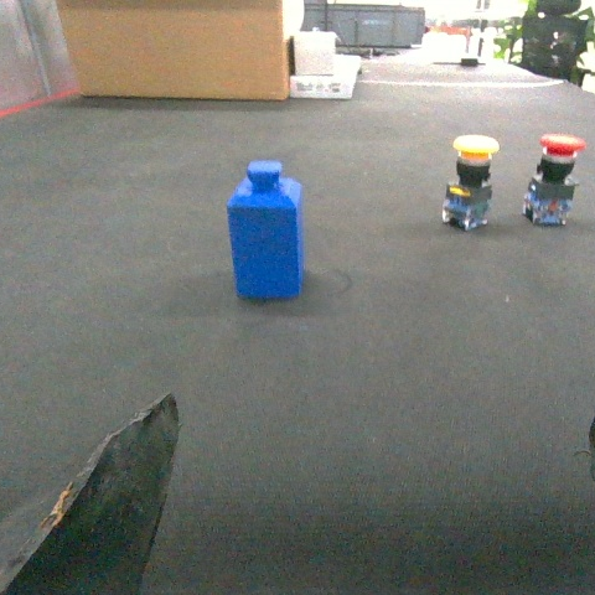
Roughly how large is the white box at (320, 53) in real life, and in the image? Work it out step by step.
Physical size ~ 8.7 cm
Edge pixels: (295, 53), (335, 53)
Size in pixels = 335 - 295 = 40 px
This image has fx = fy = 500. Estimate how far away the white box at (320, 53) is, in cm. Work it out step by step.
Depth = focal length * physical size / size in pixels = 500 * 8.7 / 40 = 108.8 cm
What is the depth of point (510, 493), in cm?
23.5
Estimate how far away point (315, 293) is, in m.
0.372
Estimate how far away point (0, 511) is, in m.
0.224
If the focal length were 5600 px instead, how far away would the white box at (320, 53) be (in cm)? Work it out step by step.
Depth = focal length * physical size / size in pixels = 5600 * 8.7 / 40 = 1218.0 cm
